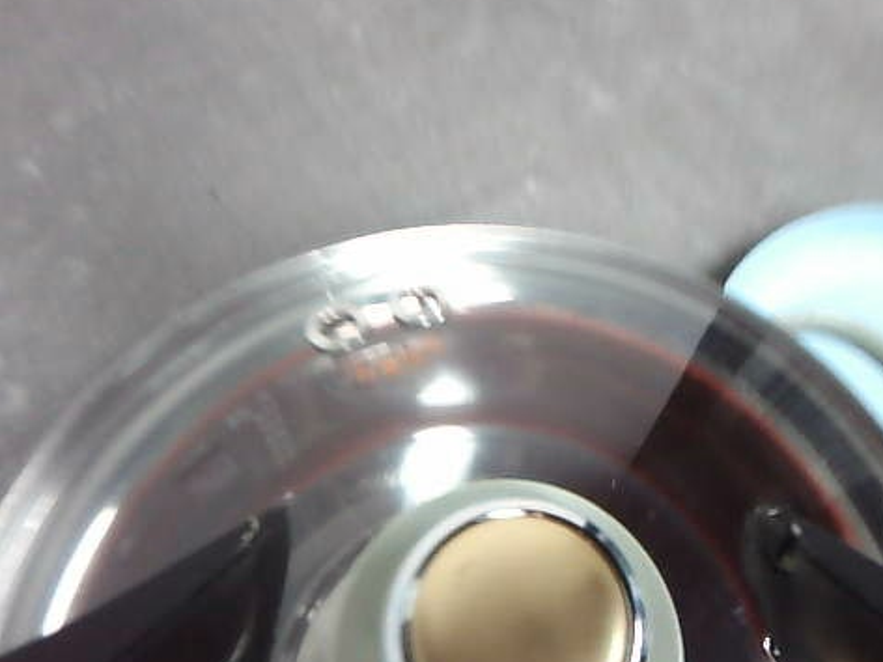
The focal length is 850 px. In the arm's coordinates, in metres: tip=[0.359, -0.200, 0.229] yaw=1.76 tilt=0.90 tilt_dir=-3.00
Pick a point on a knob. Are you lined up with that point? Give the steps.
Knob: at (519, 631)
Going straight down, the gripper lands at: (512, 579)
Gap right in the picture ≈ 0.001 m
Gap up in the picture ≈ -0.009 m
Picture right, in the arm's axes = (cos(yaw), sin(yaw)) = (cos(1.76), sin(1.76)) = (-0.188, 0.982)
Picture up, in the arm's axes = (-sin(yaw), cos(yaw)) = (-0.982, -0.188)
Move = gap right × picture right + gap up × picture up = 0.001 × (-0.188, 0.982) + (-0.009) × (-0.982, -0.188) = (0.009, 0.003) m
Goal = tip + move = (0.359, -0.200) + (0.009, 0.003) = (0.368, -0.197) m
Length of the move = √(0.009² + 0.003²) = 0.009 m
Lined up (within 0.02 m)? 0.009 < 0.02, so yes
